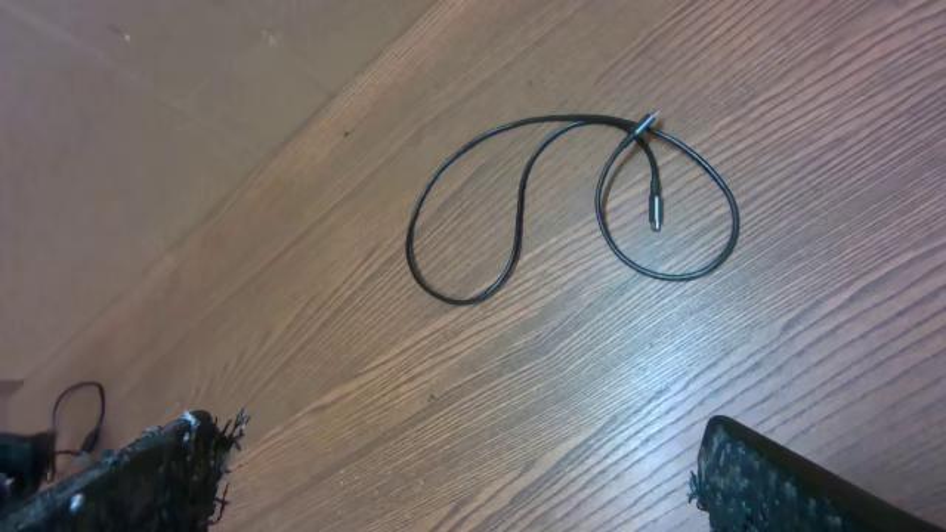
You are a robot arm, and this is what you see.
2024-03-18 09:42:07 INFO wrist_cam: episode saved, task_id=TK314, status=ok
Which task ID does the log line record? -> TK314
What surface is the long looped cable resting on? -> A brown wood-grain surface
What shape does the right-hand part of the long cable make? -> A roughly round loop
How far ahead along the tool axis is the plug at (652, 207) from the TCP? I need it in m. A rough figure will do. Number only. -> 0.33
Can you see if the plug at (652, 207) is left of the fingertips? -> No.
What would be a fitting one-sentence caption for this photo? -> A thin black cable lies loosely looped on a wood-grain tabletop between two dark, rough-edged gripper fingers.
